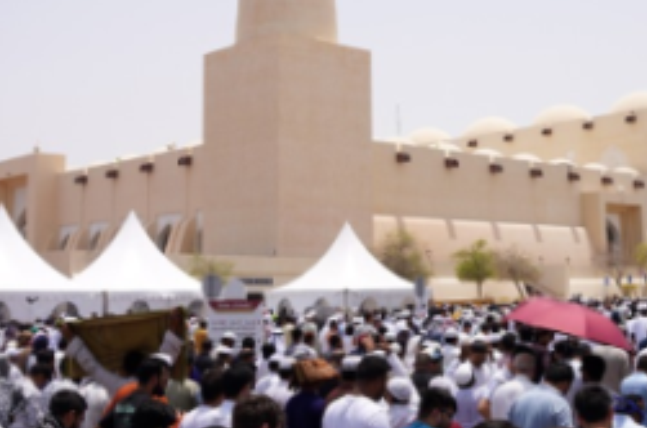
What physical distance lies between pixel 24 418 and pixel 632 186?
198 ft

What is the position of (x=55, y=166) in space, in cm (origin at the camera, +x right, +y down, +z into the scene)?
(-1443, -262, 6149)

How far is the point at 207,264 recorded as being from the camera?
42747mm

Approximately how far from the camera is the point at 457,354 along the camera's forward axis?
36.6 ft

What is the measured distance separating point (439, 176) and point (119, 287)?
36.8 metres

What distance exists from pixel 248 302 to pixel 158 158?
43.1m

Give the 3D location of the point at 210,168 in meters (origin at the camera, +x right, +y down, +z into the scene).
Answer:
(-5.02, -2.03, 50.38)

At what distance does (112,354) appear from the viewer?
9.22 metres

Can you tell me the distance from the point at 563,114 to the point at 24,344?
62.6m

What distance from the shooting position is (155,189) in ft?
183

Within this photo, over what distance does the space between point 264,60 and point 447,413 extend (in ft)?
140

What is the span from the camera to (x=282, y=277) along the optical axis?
45413mm

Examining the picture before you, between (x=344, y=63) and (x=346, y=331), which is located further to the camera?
(x=344, y=63)

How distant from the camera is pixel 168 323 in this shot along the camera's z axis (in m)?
9.59

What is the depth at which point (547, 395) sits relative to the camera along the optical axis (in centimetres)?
645

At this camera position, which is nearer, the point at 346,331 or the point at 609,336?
the point at 609,336

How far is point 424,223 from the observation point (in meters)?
54.2

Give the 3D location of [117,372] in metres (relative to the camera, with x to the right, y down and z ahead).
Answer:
(-1.63, 1.25, 9.18)

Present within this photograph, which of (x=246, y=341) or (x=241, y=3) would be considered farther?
(x=241, y=3)

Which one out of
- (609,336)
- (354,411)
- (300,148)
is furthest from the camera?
(300,148)

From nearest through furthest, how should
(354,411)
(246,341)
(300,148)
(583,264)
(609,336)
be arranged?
1. (354,411)
2. (609,336)
3. (246,341)
4. (300,148)
5. (583,264)

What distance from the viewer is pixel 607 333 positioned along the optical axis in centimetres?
863

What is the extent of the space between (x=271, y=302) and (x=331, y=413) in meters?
22.1
